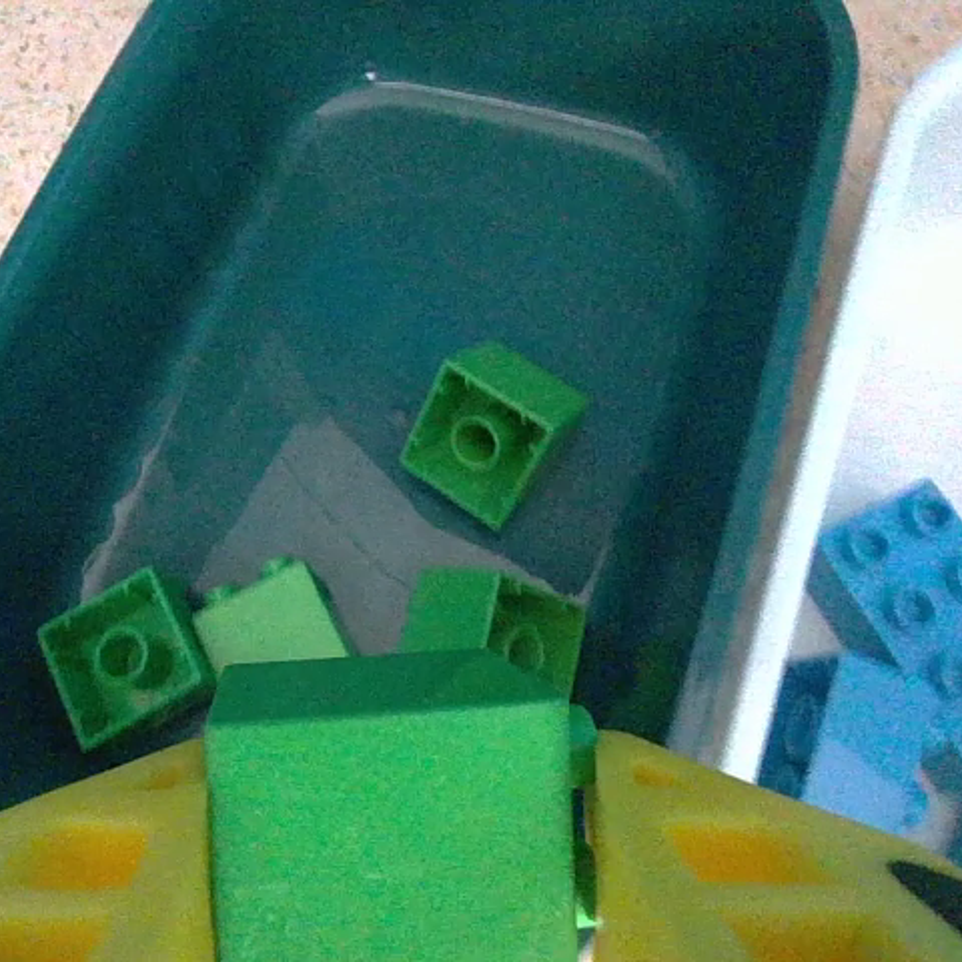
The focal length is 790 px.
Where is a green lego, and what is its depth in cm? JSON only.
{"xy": [494, 419], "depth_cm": 19.2}
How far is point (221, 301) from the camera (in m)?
0.24
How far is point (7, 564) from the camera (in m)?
0.19
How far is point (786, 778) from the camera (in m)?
0.16
